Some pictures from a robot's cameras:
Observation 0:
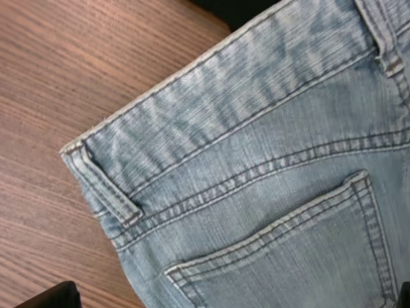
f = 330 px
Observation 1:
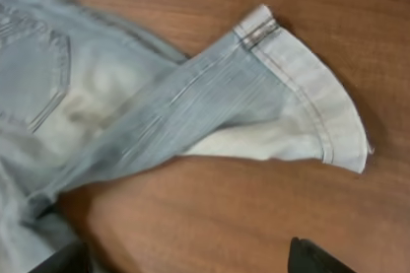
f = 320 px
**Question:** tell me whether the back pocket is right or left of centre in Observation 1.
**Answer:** Left

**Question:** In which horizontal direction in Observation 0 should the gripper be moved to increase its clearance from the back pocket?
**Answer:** Left

